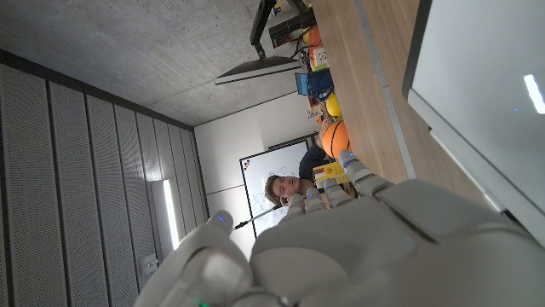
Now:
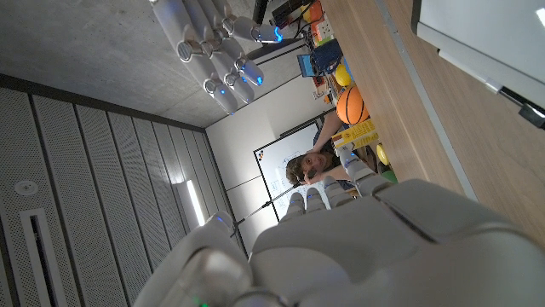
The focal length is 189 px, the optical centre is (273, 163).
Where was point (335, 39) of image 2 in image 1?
[329, 69]
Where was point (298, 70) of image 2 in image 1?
[294, 86]
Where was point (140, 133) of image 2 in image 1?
[121, 122]
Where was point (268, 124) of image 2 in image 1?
[259, 134]
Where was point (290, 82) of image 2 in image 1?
[286, 96]
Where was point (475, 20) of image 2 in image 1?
[480, 115]
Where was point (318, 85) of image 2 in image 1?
[312, 105]
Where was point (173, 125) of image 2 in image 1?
[159, 119]
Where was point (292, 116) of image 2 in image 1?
[283, 130]
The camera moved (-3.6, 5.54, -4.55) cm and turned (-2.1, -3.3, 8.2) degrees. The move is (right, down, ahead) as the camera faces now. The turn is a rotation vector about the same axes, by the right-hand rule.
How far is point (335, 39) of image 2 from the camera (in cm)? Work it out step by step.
Same point in image 1: (329, 69)
Lens distortion: small, but non-square pixels can throw off triangulation
Depth by eye ≈ 71.6 cm
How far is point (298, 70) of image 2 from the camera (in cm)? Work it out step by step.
Same point in image 1: (294, 86)
Lens distortion: small, but non-square pixels can throw off triangulation
Depth by eye ≈ 225.2 cm
